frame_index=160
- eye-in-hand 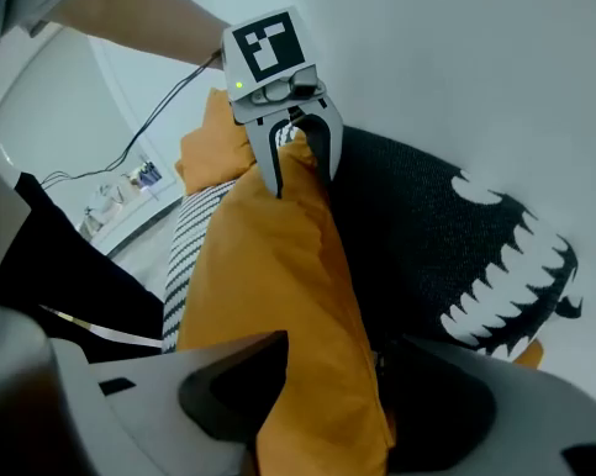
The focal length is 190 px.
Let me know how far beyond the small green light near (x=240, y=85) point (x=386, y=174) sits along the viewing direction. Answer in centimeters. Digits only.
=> 5.7
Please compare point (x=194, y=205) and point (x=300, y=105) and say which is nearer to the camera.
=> point (x=300, y=105)
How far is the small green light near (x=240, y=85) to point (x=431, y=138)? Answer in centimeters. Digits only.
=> 20.9
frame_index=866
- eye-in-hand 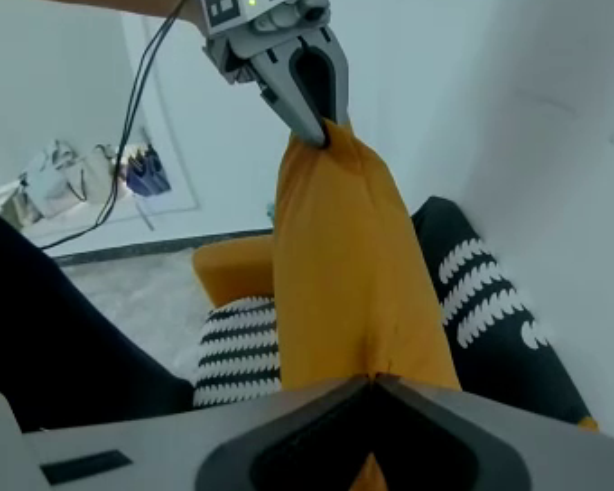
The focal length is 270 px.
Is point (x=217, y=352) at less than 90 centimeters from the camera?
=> Yes
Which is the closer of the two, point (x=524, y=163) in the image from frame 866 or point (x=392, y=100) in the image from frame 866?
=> point (x=524, y=163) in the image from frame 866
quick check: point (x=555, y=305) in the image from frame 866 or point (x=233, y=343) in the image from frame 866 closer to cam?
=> point (x=555, y=305) in the image from frame 866
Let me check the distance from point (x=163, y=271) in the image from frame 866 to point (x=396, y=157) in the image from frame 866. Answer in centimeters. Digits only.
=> 133.1
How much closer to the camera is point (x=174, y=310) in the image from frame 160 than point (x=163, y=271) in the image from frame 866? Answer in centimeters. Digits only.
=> 96.9
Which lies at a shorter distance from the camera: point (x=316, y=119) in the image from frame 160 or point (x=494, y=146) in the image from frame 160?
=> point (x=494, y=146) in the image from frame 160
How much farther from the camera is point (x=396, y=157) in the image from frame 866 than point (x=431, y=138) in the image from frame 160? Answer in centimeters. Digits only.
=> 82.9
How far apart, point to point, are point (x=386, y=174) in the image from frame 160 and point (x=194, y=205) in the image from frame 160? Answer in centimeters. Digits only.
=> 100.9
